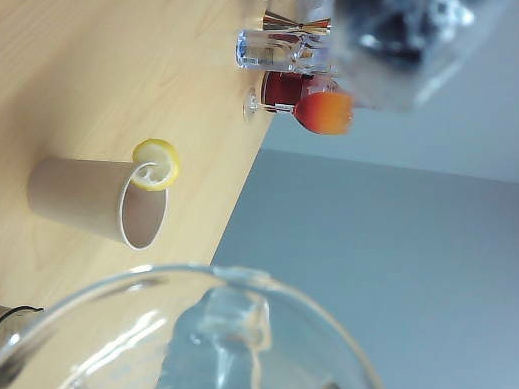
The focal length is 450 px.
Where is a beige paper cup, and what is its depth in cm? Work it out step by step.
Position in the image: (89, 195)
Opposite edges: (33, 170), (163, 216)
Size in pixels = sqrt((163 - 33)**2 + (216 - 170)**2) = 138 px
Real size ~ 11.1 cm
Depth = focal length * real size / size in pixels = 450 * 11.1 / 138 = 36.2 cm
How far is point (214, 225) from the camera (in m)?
0.828
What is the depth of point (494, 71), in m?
1.925
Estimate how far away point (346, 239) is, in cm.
218.7
